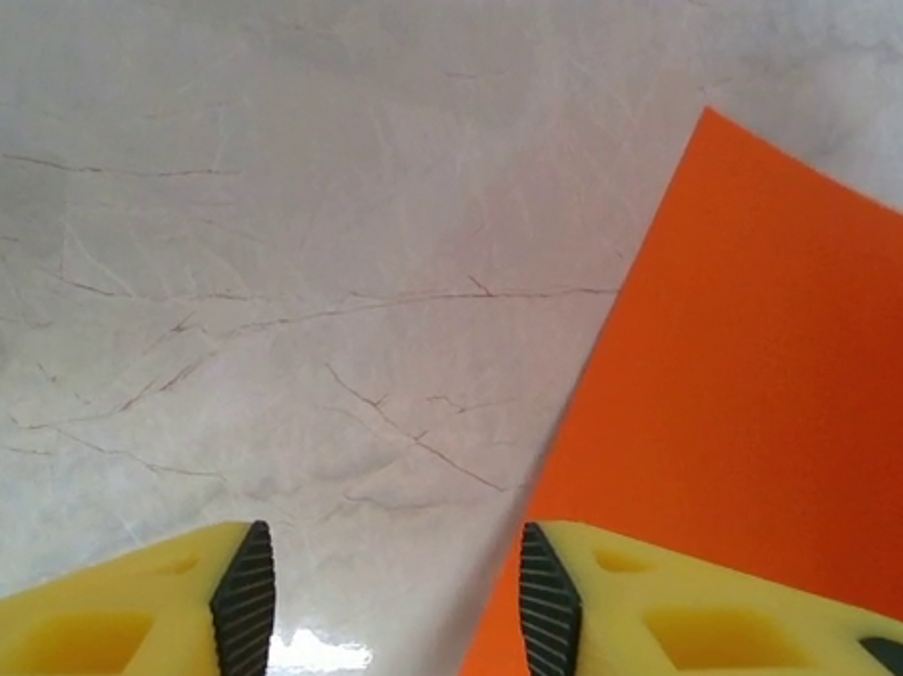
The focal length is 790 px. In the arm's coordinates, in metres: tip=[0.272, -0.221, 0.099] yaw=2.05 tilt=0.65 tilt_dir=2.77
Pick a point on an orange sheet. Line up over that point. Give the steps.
Orange sheet: pixel (806, 403)
Spot straight below the gripper: (199, 420)
Error right in the image ≈ 0.181 m
Error up in the image ≈ -0.014 m (measured parallel to the ground, though from here the point appears above the landing spot)
Image right, in the arm's axes = (cos(yaw), sin(yaw)) = (cos(2.05), sin(2.05)) = (-0.461, 0.887)
Image up, in the arm's axes = (-sin(yaw), cos(yaw)) = (-0.887, -0.461)
Move = error right × image right + error up × image up = 0.181 × (-0.461, 0.887) + (-0.014) × (-0.887, -0.461) = (-0.071, 0.167) m
New position = tip + move = (0.272, -0.221) + (-0.071, 0.167) = (0.201, -0.054) m
Length of the move = √((-0.071)² + 0.167²) = 0.181 m
Lined up to begin with (within 0.02 m)? 0.181 ≥ 0.02, so no
